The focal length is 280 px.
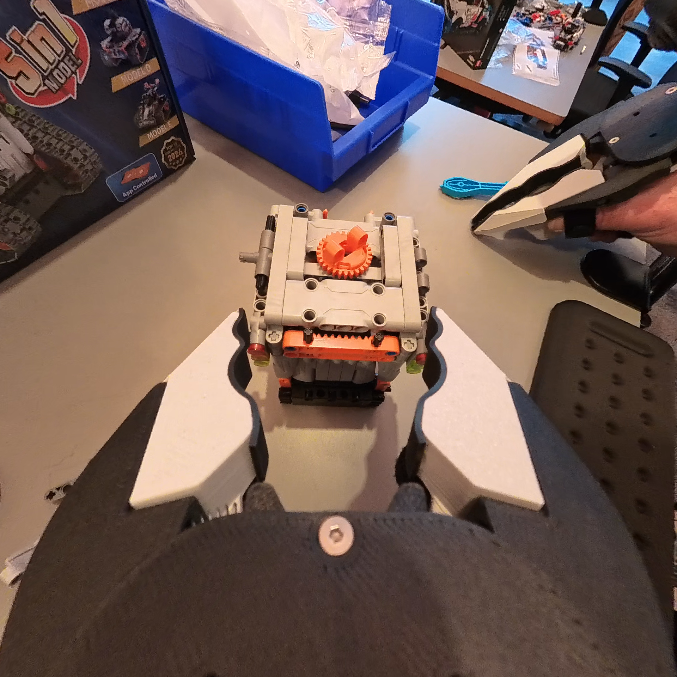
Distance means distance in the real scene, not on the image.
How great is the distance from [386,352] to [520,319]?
195 mm

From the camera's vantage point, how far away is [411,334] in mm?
140

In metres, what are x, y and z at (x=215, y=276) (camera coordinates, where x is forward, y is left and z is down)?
(0.254, 0.110, -0.055)

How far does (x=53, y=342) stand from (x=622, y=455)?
424 millimetres

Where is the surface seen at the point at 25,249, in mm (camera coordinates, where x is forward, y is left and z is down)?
(232, 256, -73)

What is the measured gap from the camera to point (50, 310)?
0.23 m

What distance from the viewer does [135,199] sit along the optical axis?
0.28 m

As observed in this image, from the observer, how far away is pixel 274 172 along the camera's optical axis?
12.57 inches

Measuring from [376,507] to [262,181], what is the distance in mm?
328

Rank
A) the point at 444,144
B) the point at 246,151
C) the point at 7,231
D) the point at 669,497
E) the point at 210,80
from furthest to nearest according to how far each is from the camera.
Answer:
1. the point at 444,144
2. the point at 246,151
3. the point at 210,80
4. the point at 7,231
5. the point at 669,497

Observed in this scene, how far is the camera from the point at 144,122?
0.824 feet

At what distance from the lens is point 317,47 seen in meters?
0.24

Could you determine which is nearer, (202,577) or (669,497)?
(202,577)

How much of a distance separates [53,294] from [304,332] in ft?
0.80

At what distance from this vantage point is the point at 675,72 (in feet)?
4.17

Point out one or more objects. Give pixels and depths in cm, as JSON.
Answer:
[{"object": "grey-and-orange brick model", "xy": [340, 285], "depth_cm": 13.7}, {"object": "desk", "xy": [110, 293], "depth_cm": 23.9}, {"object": "blue bin", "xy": [293, 110], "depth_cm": 24.7}, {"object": "printed box", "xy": [73, 110], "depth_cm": 20.7}]

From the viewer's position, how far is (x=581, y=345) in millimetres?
235

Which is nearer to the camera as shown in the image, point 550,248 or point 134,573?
point 134,573
